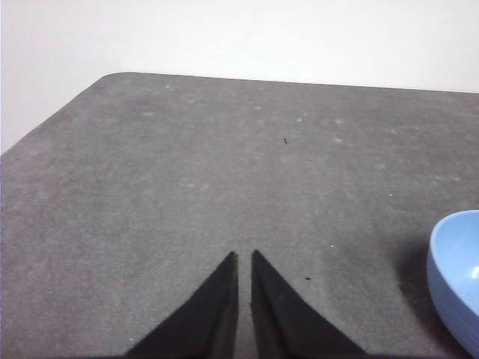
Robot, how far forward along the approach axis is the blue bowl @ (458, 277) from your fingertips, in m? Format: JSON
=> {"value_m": 0.116}
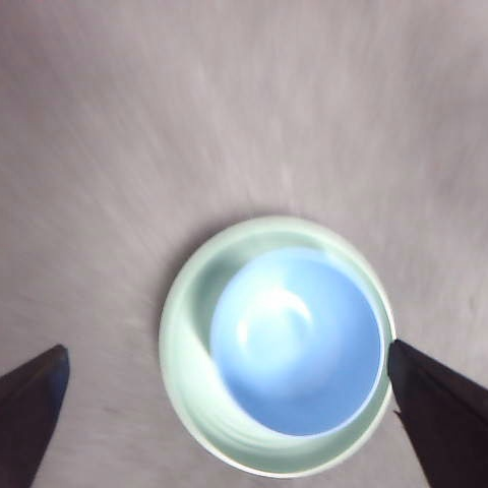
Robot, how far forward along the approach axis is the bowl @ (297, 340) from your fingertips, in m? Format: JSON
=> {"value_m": 0.239}
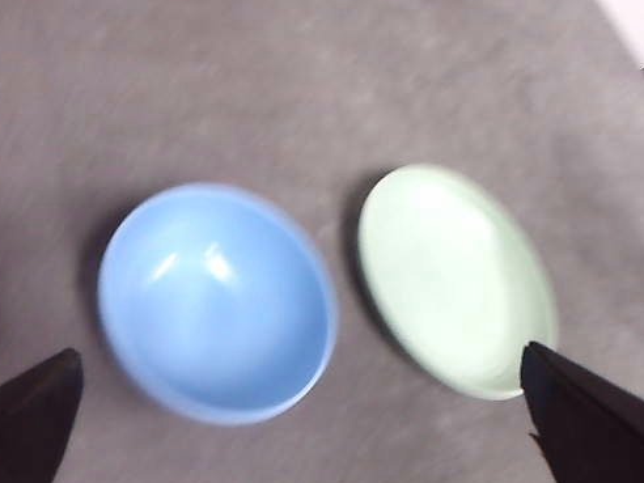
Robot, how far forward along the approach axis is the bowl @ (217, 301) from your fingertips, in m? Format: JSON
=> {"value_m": 0.228}
